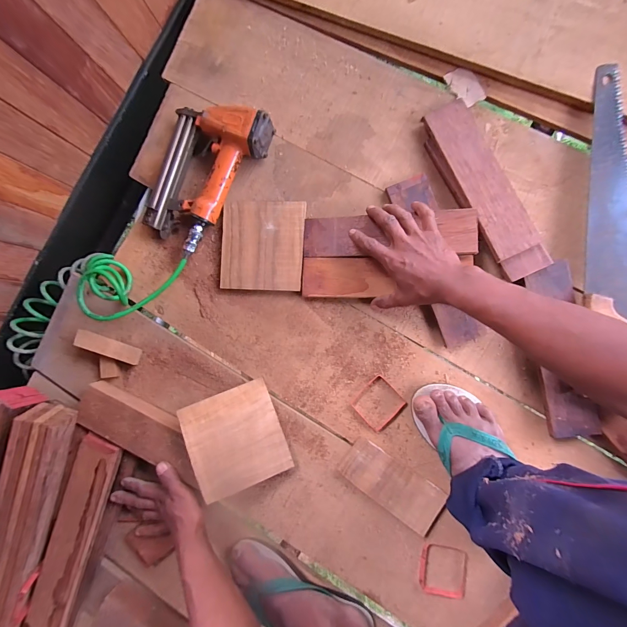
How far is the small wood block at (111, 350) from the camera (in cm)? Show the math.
Endpoints: (74, 336), (140, 358)
Physical size ~ 12.1 cm
Size in the image = sqrt((140 - 74)**2 + (358 - 336)**2) = 70 px
Focal length ~ 310 px
Depth = focal length * physical size / size in the image = 310 * 12.1 / 70 = 53.6 cm
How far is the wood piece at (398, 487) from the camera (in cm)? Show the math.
Endpoints: (345, 454), (437, 517)
Physical size ~ 17.9 cm
Size in the image = sqrt((437 - 345)**2 + (517 - 454)**2) = 112 px
Depth = focal length * physical size / size in the image = 310 * 17.9 / 112 = 49.5 cm
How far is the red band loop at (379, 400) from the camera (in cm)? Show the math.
Endpoints: (362, 419), (394, 387)
Physical size ~ 7.4 cm
Size in the image = sqrt((394 - 362)**2 + (419 - 387)**2) = 45 px
Depth = focal length * physical size / size in the image = 310 * 7.4 / 45 = 51.0 cm
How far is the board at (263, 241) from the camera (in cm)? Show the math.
Endpoints: (263, 201), (263, 290)
Physical size ~ 15.2 cm
Size in the image = 290 - 201 = 89 px
Depth = focal length * physical size / size in the image = 310 * 15.2 / 89 = 52.9 cm
